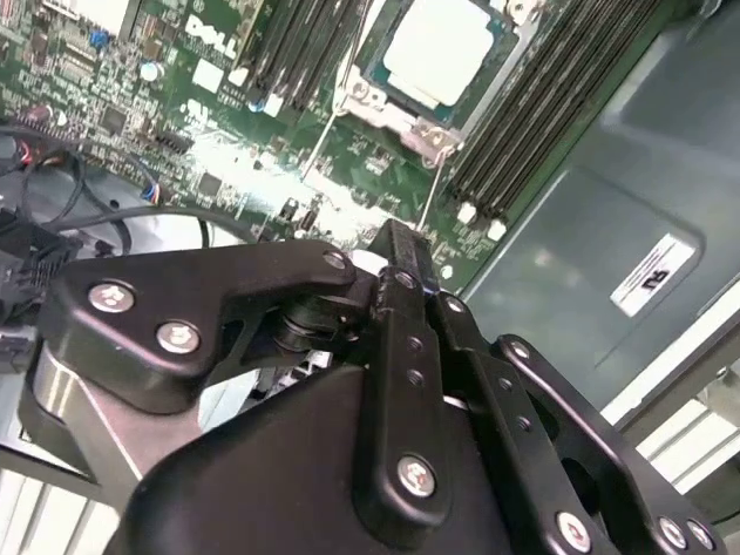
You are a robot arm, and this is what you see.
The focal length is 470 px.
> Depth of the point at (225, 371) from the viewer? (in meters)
Roughly 0.098 meters.
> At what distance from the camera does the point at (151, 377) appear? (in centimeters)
Roughly 6.4 centimeters.
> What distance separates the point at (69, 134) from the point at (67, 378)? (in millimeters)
Roughly 241 millimeters.
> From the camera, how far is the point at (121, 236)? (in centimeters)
Roughly 26.6 centimeters.
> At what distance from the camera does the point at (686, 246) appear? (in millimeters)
Roughly 158 millimeters.
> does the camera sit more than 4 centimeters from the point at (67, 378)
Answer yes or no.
Yes.
